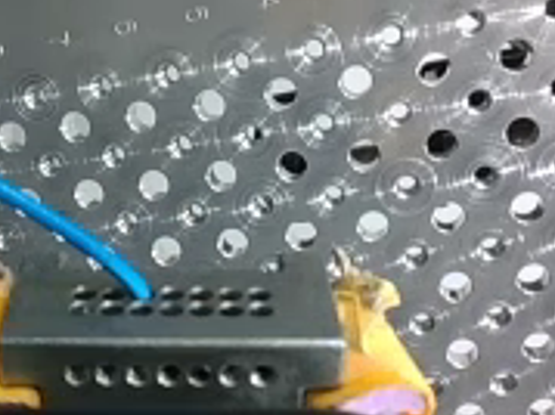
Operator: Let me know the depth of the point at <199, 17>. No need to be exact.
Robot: It's 0.27 m away.
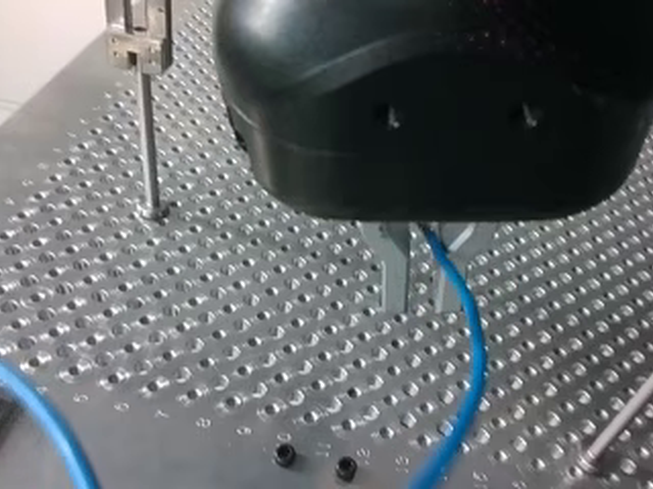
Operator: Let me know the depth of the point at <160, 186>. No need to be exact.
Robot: It's 0.44 m away.
